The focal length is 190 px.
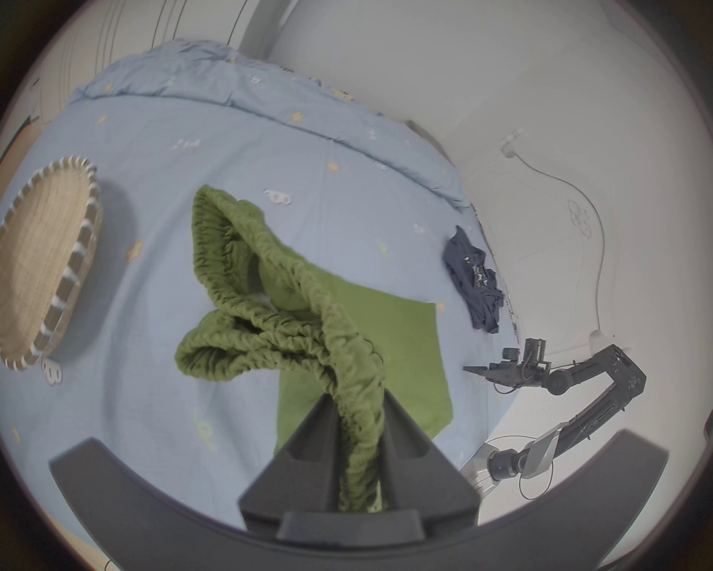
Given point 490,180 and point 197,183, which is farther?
point 490,180

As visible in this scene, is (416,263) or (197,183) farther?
(416,263)

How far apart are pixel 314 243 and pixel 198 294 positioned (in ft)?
0.644

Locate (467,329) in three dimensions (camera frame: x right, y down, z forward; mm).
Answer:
(338, 135, 529)

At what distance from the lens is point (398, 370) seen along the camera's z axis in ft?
1.038

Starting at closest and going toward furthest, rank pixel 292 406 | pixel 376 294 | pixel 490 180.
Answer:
pixel 292 406
pixel 376 294
pixel 490 180

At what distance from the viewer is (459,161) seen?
4.229 feet

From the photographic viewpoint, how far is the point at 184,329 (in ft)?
0.577

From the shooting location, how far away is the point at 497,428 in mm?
475

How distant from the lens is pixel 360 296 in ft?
1.068

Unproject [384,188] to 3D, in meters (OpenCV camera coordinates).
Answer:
(0.083, -0.285, 0.529)

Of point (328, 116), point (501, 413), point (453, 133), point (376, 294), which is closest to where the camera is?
point (376, 294)

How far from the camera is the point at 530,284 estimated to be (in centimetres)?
82.2

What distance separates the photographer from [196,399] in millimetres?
159

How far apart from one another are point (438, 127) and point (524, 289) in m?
1.525

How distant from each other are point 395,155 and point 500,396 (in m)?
0.942

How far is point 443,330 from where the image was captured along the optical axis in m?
0.454

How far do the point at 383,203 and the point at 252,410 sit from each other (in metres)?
0.520

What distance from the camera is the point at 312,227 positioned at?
13.15 inches

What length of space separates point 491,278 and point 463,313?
0.369 metres

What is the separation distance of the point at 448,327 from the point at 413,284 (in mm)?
158

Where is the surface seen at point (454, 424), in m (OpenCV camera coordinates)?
(0.234, 0.330, 0.366)
